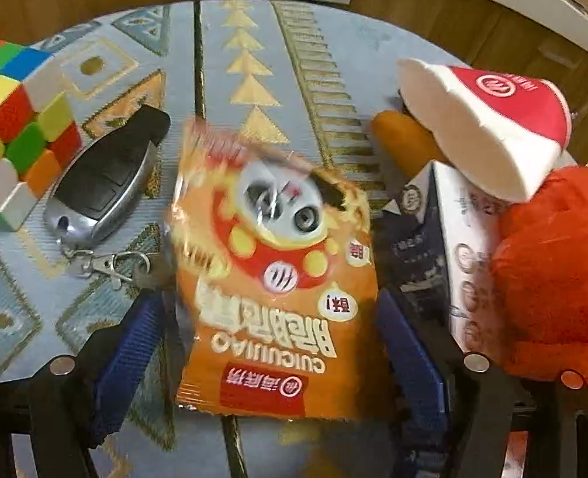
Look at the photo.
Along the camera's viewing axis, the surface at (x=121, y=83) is 16.9 centimeters out.
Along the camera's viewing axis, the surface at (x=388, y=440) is 12.1 centimeters out.
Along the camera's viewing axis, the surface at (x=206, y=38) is 20.0 centimeters out.
